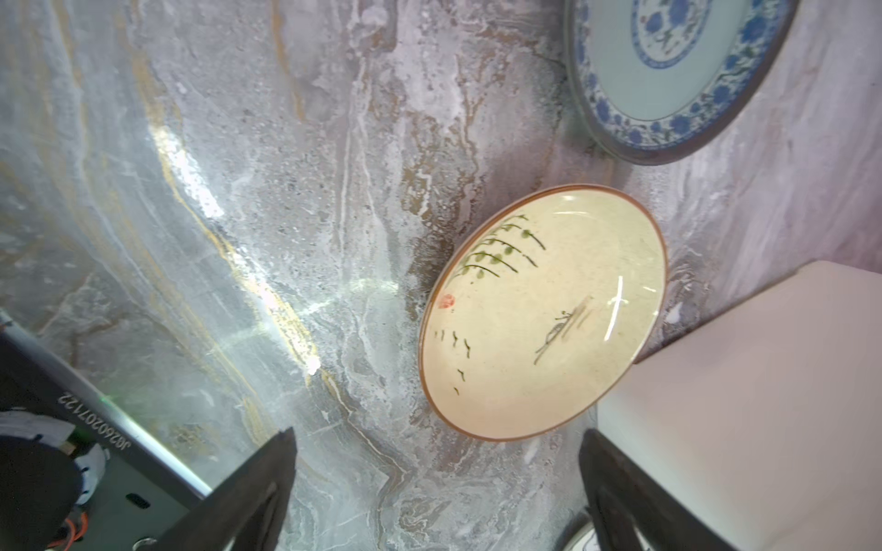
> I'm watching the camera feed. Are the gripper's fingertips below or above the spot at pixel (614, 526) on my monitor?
above
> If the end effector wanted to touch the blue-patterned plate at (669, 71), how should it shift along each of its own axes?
right: 141 mm; up: 104 mm; forward: 152 mm
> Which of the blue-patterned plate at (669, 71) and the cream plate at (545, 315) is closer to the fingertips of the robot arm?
the cream plate
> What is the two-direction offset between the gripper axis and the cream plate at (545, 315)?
right: 82 mm; down: 43 mm
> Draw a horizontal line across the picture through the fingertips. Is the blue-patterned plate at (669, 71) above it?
yes
